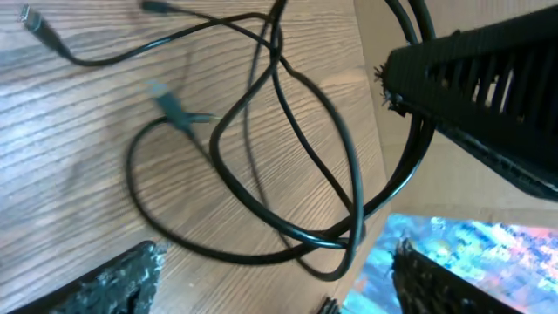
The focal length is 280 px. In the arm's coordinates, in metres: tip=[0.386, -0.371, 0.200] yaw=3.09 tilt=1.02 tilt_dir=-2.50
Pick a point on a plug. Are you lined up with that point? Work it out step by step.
Plug: at (174, 103)
Where the gripper would land if lowered straight down: (74, 216)
Error right in the picture: about 0.079 m
Error up in the picture: about 0.111 m
Picture right, in the arm's axes = (cos(yaw), sin(yaw)) = (cos(3.09), sin(3.09)) = (-0.999, 0.052)
Picture up, in the arm's axes = (-sin(yaw), cos(yaw)) = (-0.052, -0.999)
Move = error right * picture right + error up * picture up = 0.079 * (-0.999, 0.052) + 0.111 * (-0.052, -0.999) = (-0.085, -0.107) m
New position = tip + move = (0.386, -0.371) + (-0.085, -0.107) = (0.301, -0.478) m
Length of the move = sqrt((-0.085)^2 + (-0.107)^2) = 0.137 m
Lined up (within 0.02 m)? 0.137 >= 0.02, so no
